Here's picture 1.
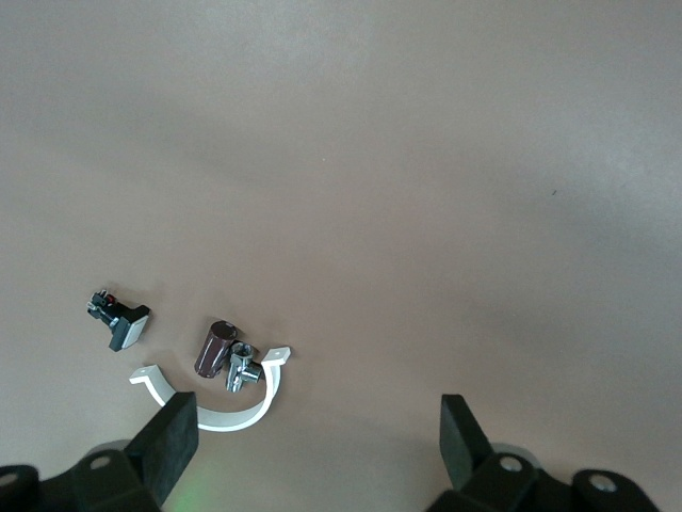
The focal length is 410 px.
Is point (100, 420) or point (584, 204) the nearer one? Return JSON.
{"value": "point (584, 204)"}
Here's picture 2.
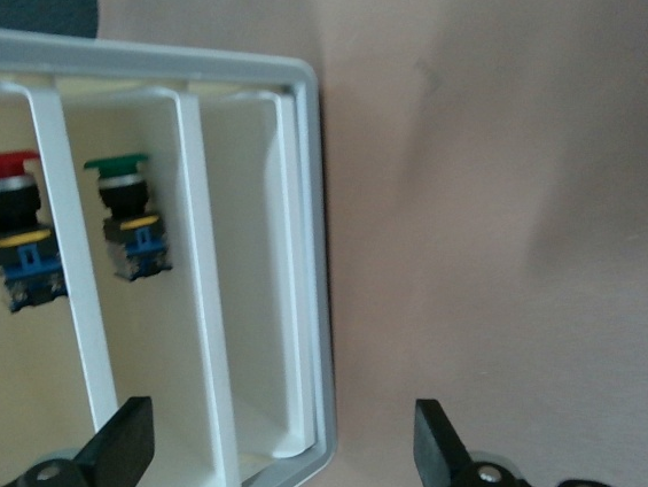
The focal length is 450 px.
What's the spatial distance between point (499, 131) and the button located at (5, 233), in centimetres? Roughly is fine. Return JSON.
{"value_cm": 24}
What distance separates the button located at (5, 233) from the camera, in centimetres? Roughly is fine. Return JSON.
{"value_cm": 22}
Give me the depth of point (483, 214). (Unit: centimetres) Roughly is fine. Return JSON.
{"value_cm": 22}
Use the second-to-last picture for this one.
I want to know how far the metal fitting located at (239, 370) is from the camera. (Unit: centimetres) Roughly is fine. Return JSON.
{"value_cm": 46}
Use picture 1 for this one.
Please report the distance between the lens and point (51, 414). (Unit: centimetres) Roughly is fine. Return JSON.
{"value_cm": 55}
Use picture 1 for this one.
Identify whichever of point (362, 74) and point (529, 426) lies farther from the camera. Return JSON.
{"value": "point (529, 426)"}
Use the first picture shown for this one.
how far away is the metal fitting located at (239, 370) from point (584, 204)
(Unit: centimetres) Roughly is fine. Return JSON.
{"value_cm": 38}
